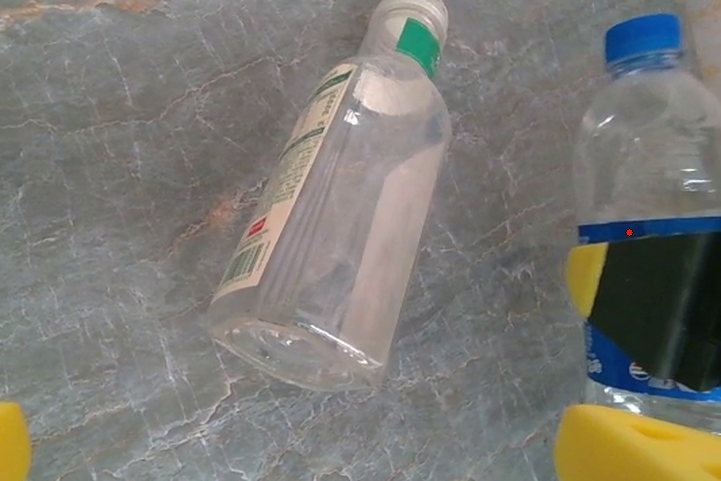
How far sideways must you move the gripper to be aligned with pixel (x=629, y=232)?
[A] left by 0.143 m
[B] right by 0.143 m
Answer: [B] right by 0.143 m
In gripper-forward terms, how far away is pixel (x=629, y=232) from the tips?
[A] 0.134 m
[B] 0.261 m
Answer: [A] 0.134 m
